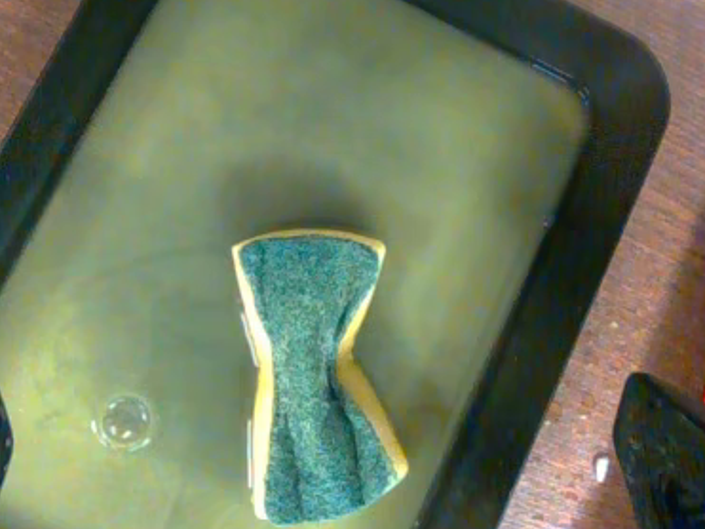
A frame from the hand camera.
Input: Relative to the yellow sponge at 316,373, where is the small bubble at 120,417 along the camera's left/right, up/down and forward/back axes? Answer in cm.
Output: left: 7.0 centimetres, then down: 2.2 centimetres, then forward: 2.0 centimetres
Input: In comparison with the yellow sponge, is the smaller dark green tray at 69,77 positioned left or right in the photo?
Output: left
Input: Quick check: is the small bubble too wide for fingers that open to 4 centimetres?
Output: nope
